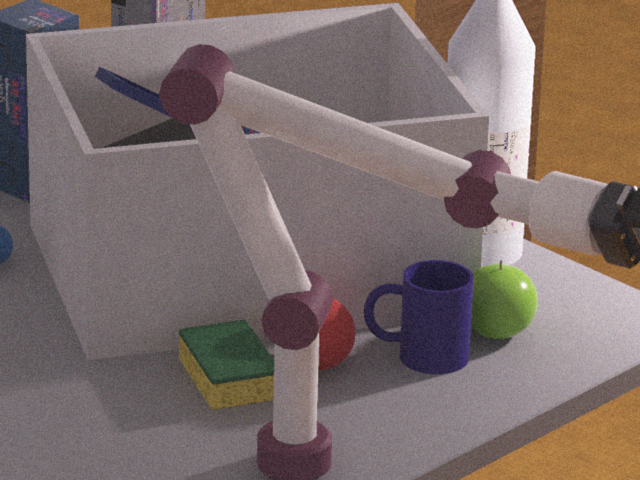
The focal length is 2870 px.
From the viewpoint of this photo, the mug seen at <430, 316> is 2.8 m away.
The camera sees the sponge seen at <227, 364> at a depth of 2.7 m.
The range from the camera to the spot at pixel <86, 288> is 2.8 m.
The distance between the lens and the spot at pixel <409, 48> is 3.0 m.
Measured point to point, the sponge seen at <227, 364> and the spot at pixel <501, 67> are 0.4 m apart.
